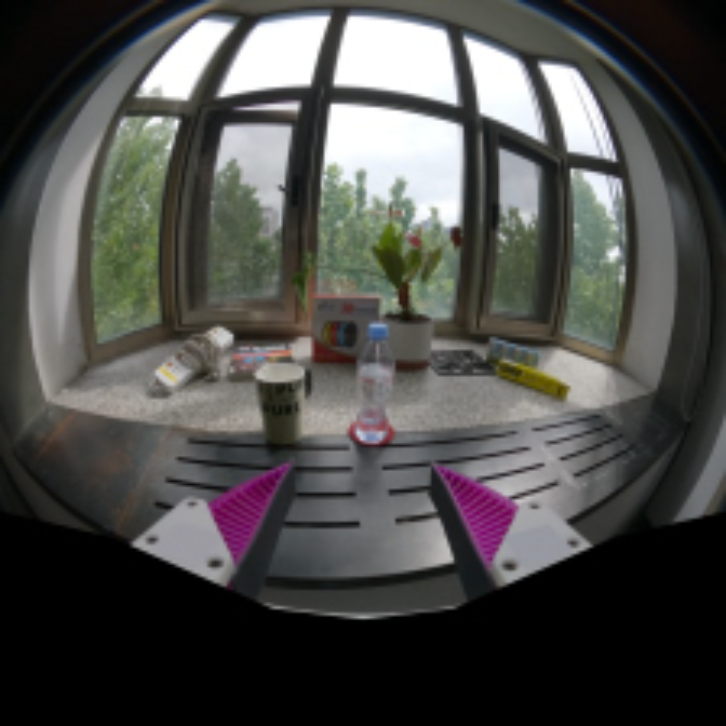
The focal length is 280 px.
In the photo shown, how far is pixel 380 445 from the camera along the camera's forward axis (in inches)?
20.23

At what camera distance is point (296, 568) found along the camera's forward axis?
10.28 inches

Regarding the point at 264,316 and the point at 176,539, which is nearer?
the point at 176,539

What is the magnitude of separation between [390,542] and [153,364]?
92.6 cm

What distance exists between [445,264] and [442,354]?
0.446 meters

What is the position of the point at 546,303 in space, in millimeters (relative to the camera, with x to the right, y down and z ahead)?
(977, -315, 1265)

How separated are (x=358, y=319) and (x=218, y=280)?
65.1 centimetres

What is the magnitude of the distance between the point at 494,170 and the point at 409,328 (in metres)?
0.869

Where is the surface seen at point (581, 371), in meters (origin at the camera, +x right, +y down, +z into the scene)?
(0.955, 0.040, 0.964)

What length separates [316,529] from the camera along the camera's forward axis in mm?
325

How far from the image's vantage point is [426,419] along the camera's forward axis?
603 mm

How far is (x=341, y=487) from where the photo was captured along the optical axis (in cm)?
40.6

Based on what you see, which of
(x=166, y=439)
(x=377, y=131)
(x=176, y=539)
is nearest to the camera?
(x=176, y=539)

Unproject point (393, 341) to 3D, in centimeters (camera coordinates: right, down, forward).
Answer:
(9.1, -6.0, 84.4)

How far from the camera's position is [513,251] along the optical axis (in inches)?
45.67

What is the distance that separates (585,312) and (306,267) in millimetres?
1449

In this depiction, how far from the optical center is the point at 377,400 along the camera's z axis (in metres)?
0.479

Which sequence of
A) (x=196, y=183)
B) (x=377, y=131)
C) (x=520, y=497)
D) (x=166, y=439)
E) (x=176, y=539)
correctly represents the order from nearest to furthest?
(x=176, y=539), (x=520, y=497), (x=166, y=439), (x=196, y=183), (x=377, y=131)

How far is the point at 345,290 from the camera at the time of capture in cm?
117.2

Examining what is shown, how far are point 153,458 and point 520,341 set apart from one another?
61.14 inches

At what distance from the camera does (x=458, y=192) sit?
1.071 m

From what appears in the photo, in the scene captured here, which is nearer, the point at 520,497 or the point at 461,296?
the point at 520,497

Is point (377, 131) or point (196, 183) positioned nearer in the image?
point (196, 183)
